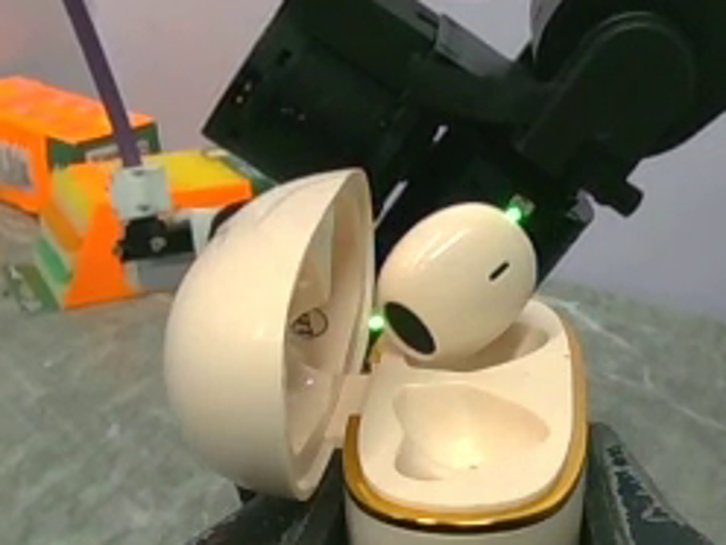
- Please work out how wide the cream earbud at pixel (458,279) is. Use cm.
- 1.8 cm
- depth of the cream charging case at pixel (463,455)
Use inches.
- 4.4 in
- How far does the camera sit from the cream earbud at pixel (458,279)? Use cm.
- 12.0 cm
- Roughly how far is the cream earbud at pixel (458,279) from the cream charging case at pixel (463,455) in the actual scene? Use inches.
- 0.8 in
